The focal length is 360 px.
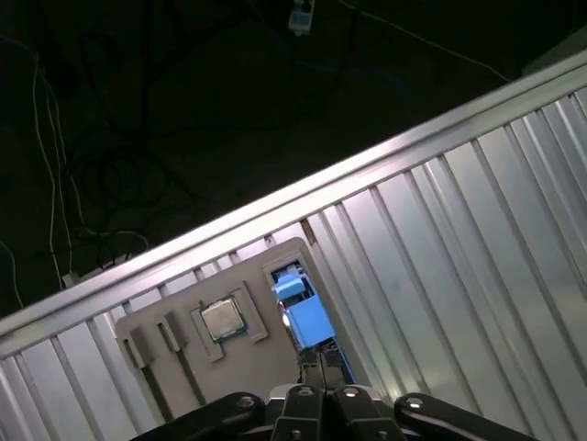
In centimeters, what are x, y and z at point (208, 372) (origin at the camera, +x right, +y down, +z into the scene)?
(-8.4, 14.6, 35.7)

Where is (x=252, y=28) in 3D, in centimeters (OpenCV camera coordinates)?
(-13.9, -66.8, 122.8)

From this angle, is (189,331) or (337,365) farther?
(189,331)

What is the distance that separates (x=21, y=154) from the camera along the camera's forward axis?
3.957 ft

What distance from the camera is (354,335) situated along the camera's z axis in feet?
1.22

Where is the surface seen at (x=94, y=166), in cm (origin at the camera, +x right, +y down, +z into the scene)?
(-66.4, -19.5, 120.4)

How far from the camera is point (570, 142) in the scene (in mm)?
385

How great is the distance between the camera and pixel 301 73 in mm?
1236

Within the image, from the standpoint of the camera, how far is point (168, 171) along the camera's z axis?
3.962 ft

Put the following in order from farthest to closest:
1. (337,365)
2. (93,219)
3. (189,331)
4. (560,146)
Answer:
(93,219) → (560,146) → (189,331) → (337,365)

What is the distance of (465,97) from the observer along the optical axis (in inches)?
49.77

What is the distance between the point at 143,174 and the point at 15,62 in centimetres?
57.7

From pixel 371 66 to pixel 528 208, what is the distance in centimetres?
101.8

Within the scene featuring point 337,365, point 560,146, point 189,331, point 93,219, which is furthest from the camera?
point 93,219

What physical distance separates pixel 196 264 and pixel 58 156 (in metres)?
1.12

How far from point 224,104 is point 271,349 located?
3.392ft

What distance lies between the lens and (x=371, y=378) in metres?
0.37

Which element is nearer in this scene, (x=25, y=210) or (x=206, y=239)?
(x=206, y=239)

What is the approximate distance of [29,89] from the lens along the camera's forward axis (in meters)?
1.21

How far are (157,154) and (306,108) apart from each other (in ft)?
1.73

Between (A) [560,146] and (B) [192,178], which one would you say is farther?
(B) [192,178]

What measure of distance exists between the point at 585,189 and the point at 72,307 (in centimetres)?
55.1

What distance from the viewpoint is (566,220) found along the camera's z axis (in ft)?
1.25
